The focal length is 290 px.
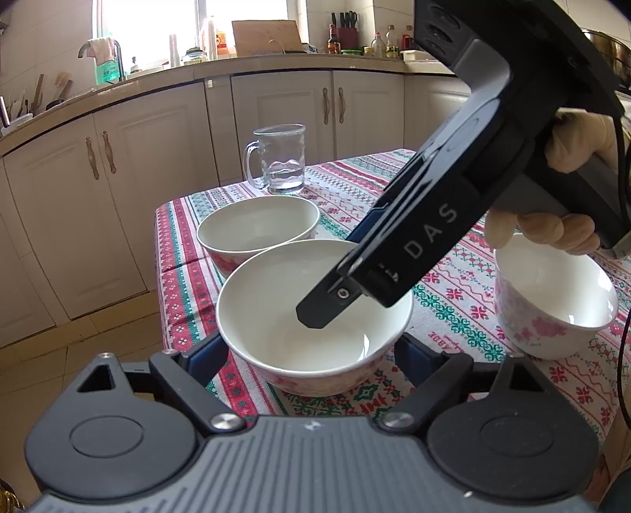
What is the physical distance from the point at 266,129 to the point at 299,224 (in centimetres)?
23.9

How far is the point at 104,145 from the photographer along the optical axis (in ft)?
2.22

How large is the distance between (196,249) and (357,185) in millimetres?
266

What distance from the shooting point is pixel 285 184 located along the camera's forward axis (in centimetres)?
43.2

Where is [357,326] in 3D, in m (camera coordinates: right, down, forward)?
(0.027, 0.037, 0.174)

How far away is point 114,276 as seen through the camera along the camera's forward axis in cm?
88.8

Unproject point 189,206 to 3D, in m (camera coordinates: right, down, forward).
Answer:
(-0.196, -0.095, 0.433)

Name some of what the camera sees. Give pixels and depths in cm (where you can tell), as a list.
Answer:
- glass mug (282, 162)
- patterned tablecloth (446, 316): 20.9 cm

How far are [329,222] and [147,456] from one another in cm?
32.3

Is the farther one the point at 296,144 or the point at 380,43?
the point at 380,43

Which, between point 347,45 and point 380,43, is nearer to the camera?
point 380,43

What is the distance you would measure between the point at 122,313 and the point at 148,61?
1.14 meters

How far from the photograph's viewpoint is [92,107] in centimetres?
58.1

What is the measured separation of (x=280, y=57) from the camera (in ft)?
2.54

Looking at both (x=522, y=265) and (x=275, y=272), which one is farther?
(x=522, y=265)

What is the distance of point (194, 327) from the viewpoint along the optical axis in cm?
21.9

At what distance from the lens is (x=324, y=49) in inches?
48.94

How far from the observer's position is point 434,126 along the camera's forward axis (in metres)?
1.04
